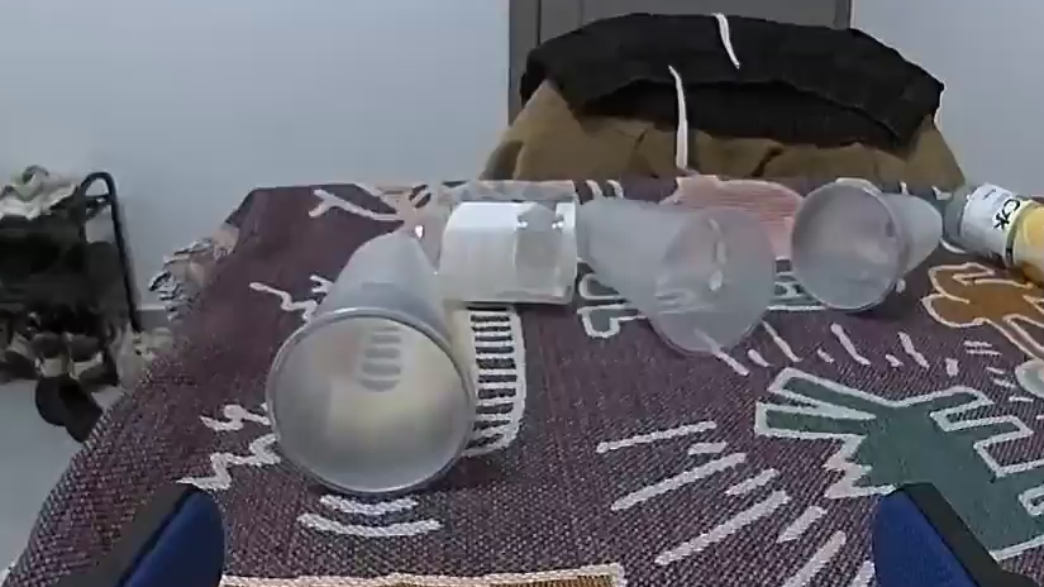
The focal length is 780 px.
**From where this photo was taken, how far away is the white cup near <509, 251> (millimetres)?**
486 millimetres

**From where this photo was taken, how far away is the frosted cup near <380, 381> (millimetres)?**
319 millimetres

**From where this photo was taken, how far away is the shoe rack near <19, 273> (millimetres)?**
1648 millimetres

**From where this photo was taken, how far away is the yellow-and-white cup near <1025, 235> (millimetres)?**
547 millimetres

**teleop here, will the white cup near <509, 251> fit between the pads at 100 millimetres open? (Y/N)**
Y

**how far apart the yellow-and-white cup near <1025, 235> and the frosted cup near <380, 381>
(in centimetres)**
51.9 centimetres

